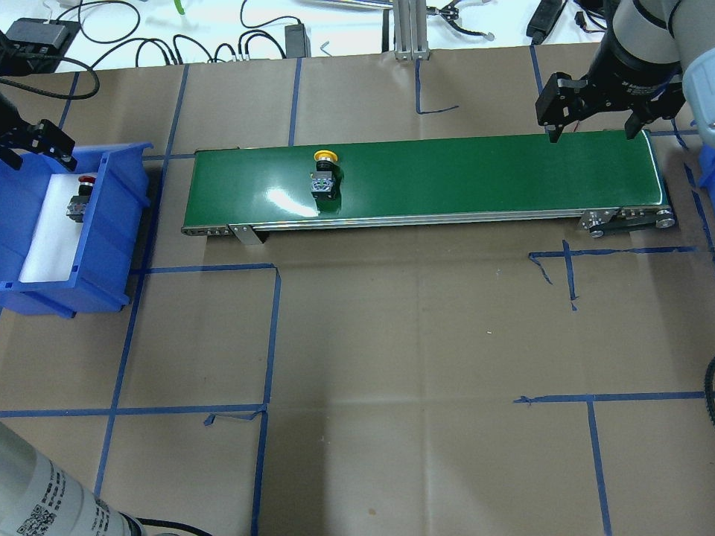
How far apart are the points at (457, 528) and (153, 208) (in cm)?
75.0
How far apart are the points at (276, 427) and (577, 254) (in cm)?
55.7
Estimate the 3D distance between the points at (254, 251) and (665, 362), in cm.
69.3
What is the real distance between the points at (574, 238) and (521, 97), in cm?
31.8
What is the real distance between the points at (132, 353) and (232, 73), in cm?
60.3
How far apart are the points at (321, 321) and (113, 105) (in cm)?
66.8
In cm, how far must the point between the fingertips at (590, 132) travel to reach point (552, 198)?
22.1
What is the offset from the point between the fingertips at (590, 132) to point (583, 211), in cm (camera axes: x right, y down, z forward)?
6.3, 7.0, 21.4
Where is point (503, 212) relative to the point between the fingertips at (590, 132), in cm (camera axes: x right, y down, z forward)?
-6.5, 7.2, 22.1
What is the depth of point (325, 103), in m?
1.039
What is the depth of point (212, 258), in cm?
91.0
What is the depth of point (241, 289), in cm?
88.0
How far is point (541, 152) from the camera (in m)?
0.875
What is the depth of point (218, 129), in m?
1.030
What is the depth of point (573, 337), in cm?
81.8
